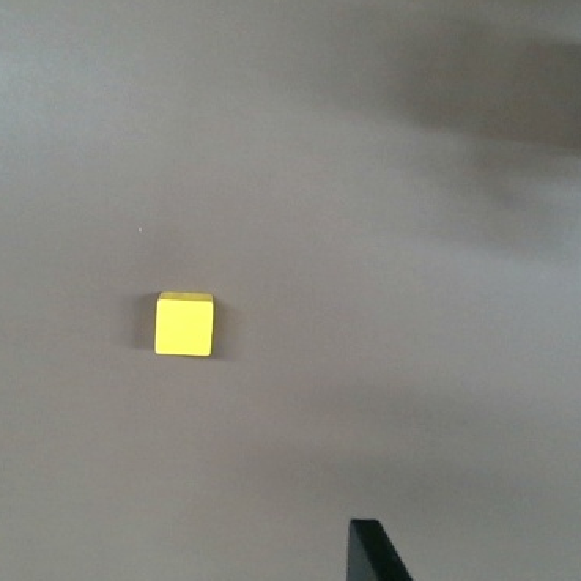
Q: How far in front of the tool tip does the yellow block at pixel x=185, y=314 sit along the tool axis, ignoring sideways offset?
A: 37.6 cm
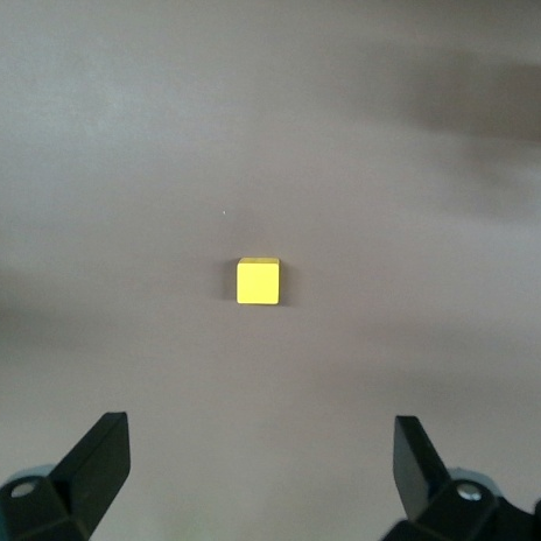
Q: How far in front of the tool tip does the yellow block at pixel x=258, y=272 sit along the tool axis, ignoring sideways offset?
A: 37.7 cm
